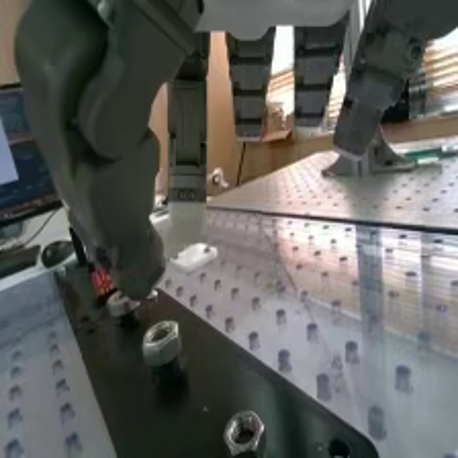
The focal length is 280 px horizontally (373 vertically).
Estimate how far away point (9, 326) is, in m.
0.274
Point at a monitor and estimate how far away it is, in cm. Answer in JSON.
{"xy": [27, 189], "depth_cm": 89.5}
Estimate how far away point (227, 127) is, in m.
3.285
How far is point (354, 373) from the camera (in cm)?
12.9
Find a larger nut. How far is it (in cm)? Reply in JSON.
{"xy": [246, 432], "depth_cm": 9.7}
